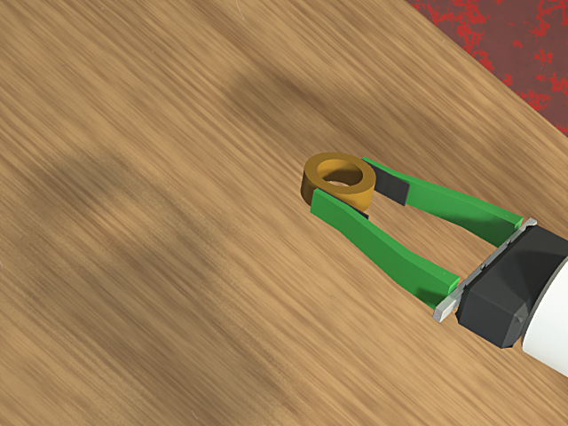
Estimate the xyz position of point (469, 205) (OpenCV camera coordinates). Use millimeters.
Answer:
(126, -5, 631)

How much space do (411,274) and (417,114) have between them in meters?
0.326

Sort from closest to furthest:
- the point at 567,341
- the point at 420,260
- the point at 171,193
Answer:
1. the point at 567,341
2. the point at 420,260
3. the point at 171,193

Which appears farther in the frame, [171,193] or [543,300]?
[171,193]

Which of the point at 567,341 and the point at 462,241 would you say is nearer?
the point at 567,341

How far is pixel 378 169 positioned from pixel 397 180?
1.6 centimetres

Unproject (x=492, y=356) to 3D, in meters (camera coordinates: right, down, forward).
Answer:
(0.184, 0.127, 0.827)

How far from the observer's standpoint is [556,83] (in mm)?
1919

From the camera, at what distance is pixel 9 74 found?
81.5 centimetres

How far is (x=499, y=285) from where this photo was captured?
1.833 ft

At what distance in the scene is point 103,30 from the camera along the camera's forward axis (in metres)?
0.839

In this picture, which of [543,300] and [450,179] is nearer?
[543,300]

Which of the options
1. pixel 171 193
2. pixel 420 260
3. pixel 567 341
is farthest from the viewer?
pixel 171 193

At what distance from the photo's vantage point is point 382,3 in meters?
0.892

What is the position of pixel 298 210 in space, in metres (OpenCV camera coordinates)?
(0.013, -0.002, 0.829)

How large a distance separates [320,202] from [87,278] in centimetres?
25.7

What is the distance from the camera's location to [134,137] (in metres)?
0.820

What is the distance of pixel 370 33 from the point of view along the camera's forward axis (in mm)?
883

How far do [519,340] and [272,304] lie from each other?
225 mm

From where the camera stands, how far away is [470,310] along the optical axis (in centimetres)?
55.8

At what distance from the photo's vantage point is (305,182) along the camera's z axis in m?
0.635

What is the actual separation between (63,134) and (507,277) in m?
0.422

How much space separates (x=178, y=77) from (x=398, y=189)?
0.919ft
